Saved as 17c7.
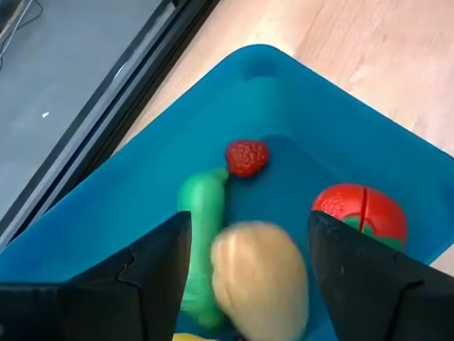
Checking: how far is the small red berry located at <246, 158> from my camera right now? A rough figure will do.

184 mm

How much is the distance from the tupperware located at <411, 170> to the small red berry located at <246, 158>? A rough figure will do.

90 mm

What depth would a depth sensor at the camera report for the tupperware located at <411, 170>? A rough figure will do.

116 mm

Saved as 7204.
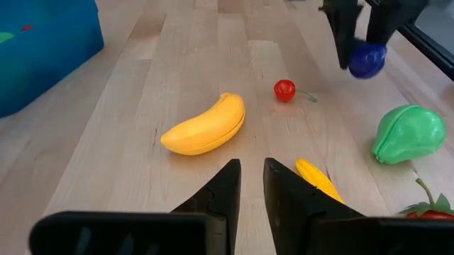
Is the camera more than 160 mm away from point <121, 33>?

yes

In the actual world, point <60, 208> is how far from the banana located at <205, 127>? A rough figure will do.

133 mm

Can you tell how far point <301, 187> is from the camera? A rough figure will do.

75 mm

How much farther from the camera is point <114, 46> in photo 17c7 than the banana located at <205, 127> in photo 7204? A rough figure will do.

1600 mm

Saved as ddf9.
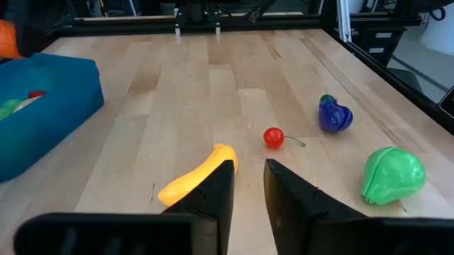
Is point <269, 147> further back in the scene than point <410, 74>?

no

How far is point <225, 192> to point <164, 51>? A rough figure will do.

514 mm

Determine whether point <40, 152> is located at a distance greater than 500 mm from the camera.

no

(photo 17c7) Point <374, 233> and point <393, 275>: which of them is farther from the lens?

point <374, 233>

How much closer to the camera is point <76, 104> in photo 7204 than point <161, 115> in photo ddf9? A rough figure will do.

84 mm

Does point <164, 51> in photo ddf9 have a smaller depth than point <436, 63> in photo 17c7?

no

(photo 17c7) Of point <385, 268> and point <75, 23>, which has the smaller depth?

point <385, 268>

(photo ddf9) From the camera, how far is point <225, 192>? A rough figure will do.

72 mm

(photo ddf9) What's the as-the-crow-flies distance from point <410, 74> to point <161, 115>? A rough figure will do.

2702 mm

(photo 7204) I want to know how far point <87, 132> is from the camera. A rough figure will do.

233 mm

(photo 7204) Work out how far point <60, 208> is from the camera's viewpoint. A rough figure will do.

181 mm

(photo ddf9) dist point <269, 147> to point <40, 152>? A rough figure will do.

280 mm

